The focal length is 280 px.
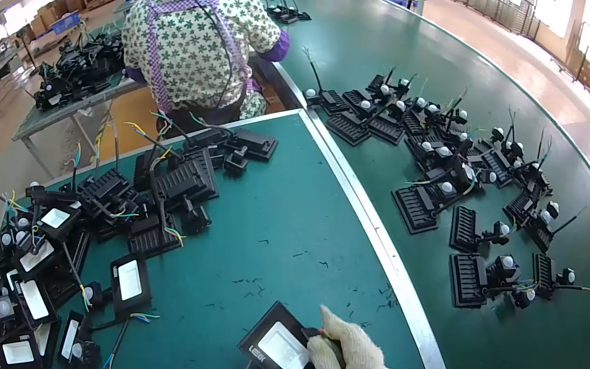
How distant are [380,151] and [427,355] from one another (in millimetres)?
471

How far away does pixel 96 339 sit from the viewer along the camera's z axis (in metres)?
0.34

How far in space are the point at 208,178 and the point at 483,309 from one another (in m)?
0.62

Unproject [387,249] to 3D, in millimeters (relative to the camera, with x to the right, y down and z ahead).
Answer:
(176, 116, 493)

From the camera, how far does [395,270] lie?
18.29 inches

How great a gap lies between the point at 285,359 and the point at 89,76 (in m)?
1.27

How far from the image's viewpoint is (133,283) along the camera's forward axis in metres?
0.40

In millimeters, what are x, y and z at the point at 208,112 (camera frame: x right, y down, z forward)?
(-244, -212, 766)

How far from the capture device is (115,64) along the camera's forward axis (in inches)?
39.65

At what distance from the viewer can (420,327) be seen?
0.39 metres

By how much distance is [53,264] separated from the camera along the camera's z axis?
0.38 meters

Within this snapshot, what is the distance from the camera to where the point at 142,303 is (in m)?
0.38

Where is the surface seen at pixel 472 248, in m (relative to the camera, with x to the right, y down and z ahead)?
(0.372, 0.119, 0.482)

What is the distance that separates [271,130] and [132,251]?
1.385 feet

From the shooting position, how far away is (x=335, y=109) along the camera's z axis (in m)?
0.74

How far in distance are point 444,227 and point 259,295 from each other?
0.41 m

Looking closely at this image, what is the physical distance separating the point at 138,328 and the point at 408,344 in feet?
1.50

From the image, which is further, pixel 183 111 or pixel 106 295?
pixel 183 111

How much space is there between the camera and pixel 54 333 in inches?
13.06

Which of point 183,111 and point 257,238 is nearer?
point 257,238
